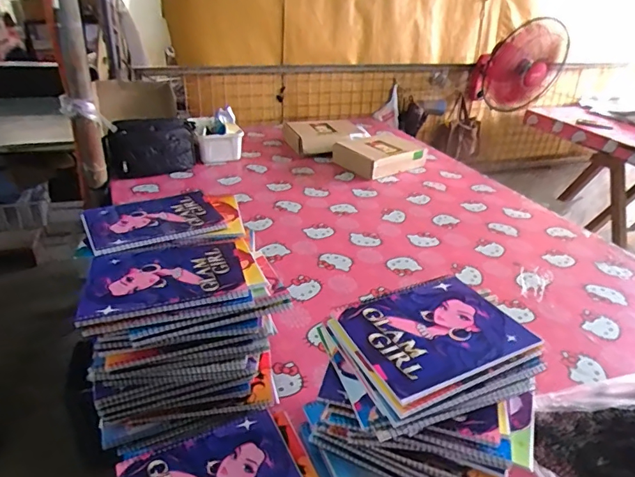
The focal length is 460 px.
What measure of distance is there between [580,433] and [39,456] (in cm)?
178.5

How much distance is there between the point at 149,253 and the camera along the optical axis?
2.155 ft

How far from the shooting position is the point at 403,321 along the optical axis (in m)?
0.545

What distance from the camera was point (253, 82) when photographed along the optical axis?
1999mm

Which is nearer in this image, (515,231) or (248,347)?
(248,347)

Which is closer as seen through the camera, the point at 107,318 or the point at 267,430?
the point at 107,318

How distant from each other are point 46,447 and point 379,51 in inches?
85.16

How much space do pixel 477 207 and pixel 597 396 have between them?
30.53 inches

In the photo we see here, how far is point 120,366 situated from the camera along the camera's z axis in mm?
560

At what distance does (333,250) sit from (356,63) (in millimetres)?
1312

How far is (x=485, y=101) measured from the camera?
242.4cm

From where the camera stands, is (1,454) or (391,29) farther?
(391,29)

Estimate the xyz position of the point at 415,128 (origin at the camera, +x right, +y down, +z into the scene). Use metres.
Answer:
(0.478, -0.534, 2.253)

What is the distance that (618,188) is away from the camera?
2217mm

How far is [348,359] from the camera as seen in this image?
1.724 ft

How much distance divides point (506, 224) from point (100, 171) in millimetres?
1190

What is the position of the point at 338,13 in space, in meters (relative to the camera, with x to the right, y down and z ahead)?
(0.092, -0.994, 2.046)

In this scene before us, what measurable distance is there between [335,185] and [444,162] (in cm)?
47.5

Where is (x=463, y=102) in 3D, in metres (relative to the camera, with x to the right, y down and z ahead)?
(0.764, -0.711, 2.420)

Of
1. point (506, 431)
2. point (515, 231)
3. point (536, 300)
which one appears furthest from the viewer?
point (515, 231)

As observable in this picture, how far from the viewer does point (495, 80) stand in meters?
2.291

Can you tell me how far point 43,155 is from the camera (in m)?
2.158

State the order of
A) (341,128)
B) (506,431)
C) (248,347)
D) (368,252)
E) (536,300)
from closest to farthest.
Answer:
(506,431), (248,347), (536,300), (368,252), (341,128)
